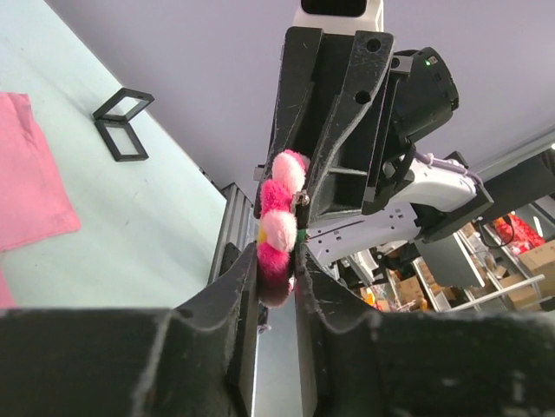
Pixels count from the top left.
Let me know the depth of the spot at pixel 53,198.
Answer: The camera is separated from the spot at pixel 53,198 by 0.383 m.
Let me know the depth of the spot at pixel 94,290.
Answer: The camera is separated from the spot at pixel 94,290 by 0.375 m.
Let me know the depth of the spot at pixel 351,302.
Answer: The camera is separated from the spot at pixel 351,302 by 0.084 m.
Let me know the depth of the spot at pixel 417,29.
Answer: The camera is separated from the spot at pixel 417,29 by 0.638 m.
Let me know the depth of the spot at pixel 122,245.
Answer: The camera is separated from the spot at pixel 122,245 by 0.441 m.
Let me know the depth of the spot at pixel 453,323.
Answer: The camera is separated from the spot at pixel 453,323 by 0.033 m.
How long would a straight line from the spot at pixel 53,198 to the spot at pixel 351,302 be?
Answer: The spot at pixel 351,302 lies at a distance from the spot at pixel 53,198 of about 0.410 m.
